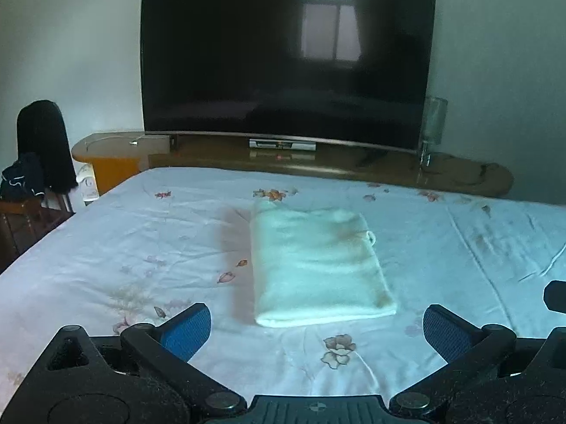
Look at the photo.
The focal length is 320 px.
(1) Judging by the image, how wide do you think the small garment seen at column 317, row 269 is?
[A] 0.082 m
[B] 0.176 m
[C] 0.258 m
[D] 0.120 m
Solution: B
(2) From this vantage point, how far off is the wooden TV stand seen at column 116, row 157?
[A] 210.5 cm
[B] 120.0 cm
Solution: B
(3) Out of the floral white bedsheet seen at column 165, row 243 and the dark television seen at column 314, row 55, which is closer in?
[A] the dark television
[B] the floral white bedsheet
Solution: B
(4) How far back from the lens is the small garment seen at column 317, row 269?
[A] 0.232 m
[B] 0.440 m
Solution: B
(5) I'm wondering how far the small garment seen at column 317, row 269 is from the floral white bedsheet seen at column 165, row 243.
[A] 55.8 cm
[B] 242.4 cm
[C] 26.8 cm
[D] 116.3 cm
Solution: C
